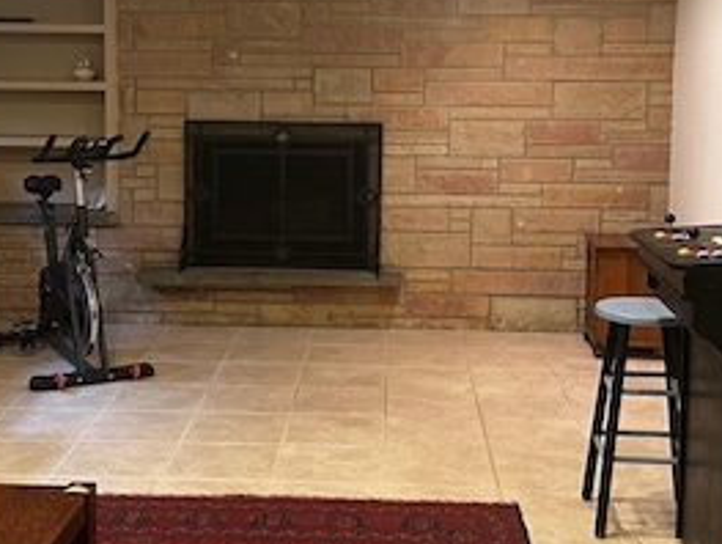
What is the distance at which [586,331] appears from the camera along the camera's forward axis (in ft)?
19.7

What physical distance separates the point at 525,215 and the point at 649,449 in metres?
2.00

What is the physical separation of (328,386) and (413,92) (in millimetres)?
1765

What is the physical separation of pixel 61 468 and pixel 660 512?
2045 mm

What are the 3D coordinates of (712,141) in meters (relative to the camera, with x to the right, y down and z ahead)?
(1.55, -0.58, 5.17)

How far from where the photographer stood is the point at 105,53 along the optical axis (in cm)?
613

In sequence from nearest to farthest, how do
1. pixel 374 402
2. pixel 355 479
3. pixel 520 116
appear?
pixel 355 479
pixel 374 402
pixel 520 116

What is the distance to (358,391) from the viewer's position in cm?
514

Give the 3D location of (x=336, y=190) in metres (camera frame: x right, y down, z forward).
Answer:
(-0.13, -0.44, 6.22)

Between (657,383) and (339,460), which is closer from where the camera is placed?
(339,460)

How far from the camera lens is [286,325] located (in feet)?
20.5

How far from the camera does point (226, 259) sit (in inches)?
248

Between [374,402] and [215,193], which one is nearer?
[374,402]

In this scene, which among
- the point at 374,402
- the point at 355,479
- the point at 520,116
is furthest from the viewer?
the point at 520,116

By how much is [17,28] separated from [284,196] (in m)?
1.69

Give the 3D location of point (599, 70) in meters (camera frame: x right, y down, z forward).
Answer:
(1.24, -1.06, 6.05)

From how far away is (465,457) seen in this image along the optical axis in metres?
4.34

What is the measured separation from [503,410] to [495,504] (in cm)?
103

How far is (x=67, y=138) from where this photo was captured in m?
6.34

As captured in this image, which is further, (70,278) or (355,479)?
(70,278)

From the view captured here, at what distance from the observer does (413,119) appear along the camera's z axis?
20.1 ft

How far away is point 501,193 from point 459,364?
1052 millimetres

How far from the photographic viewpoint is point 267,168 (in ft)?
20.3
